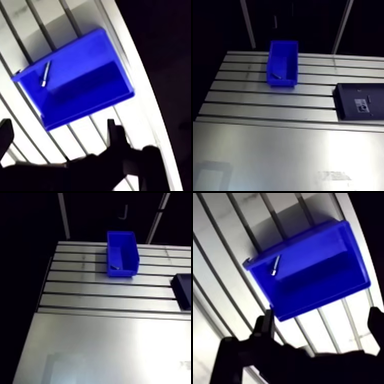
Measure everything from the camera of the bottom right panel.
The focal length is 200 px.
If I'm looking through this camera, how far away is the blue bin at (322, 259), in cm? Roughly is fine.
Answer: Roughly 32cm
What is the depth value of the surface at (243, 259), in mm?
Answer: Roughly 338mm
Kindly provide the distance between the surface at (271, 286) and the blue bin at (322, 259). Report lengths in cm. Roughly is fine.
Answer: Roughly 10cm
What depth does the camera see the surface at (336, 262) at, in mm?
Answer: Roughly 324mm
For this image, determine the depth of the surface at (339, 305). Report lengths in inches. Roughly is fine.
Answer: Roughly 14in
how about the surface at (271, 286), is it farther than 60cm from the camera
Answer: No
